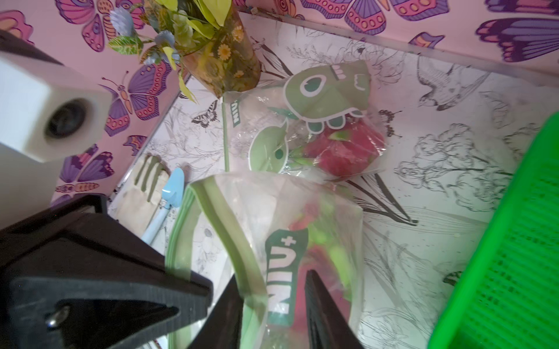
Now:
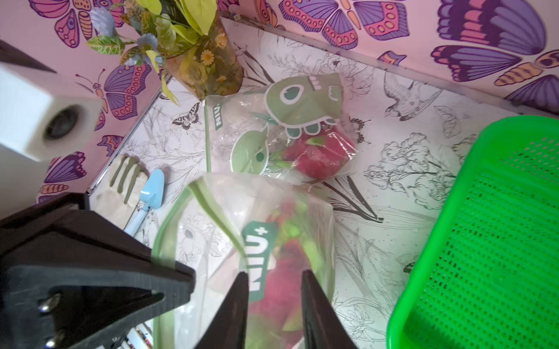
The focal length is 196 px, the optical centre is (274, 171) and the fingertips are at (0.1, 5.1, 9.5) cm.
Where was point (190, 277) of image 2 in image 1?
[207, 290]
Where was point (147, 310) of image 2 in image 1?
[161, 326]
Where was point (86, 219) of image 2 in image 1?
[98, 224]
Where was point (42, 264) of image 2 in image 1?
[47, 276]
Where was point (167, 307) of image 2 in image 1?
[182, 323]
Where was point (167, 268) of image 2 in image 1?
[182, 279]
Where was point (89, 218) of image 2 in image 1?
[102, 223]
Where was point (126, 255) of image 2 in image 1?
[138, 264]
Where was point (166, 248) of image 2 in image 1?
[181, 256]
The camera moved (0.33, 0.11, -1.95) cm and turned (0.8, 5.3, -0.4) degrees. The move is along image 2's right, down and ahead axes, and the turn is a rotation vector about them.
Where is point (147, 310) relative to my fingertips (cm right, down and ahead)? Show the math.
Same point in image 1: (161, 326)
Lens distortion: small
Without the rotation = (161, 326) rotated by (-0.8, -5.3, 0.4) degrees = (133, 339)
Shift in y = 339 − 310 = 29 px
Pixels from centre = 339 − 171 = 168 px
Depth = (focal length × move down − pixels from centre × move ahead) / shift = (196 × 0.11 − 168 × (-1.95)) / 29 = (21.56 − (-327.6)) / 29 = 349.16 / 29 = 12.0 cm
Right of the camera ≈ -7.7 cm
Down from the camera ≈ 7.9 cm
Offset = (right, down, depth) − fingertips = (-7.7, 7.9, 12.0) − (0.1, 5.1, 9.5) = (-7.8, 2.8, 2.5) cm
Between the fingers? no
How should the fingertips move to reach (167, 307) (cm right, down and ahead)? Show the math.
Same point in image 1: (182, 323)
Lens distortion: small
Without the rotation = (182, 323) rotated by (-0.8, -5.3, 0.4) degrees = (156, 335)
Shift in y = 335 − 307 = 28 px
Pixels from centre = 335 − 171 = 164 px
Depth = (focal length × move down − pixels from centre × move ahead) / shift = (196 × 0.11 − 164 × (-1.95)) / 28 = (21.56 − (-319.8)) / 28 = 341.36 / 28 = 12.2 cm
Right of the camera ≈ -6.6 cm
Down from the camera ≈ 7.9 cm
Offset = (right, down, depth) − fingertips = (-6.6, 7.9, 12.2) − (0.1, 5.1, 9.5) = (-6.7, 2.8, 2.7) cm
Between the fingers? no
